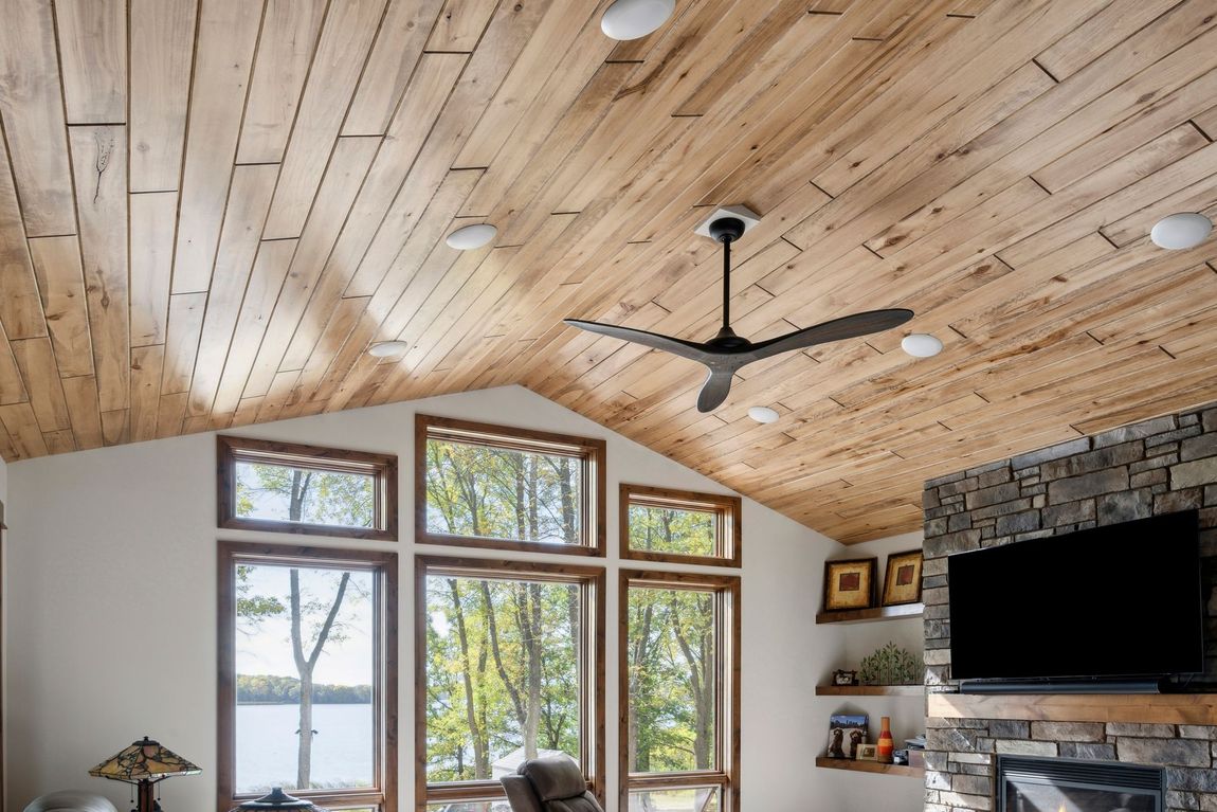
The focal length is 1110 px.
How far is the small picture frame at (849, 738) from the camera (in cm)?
810.9
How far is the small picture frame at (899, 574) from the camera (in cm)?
784.0
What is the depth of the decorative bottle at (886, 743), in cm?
769.9
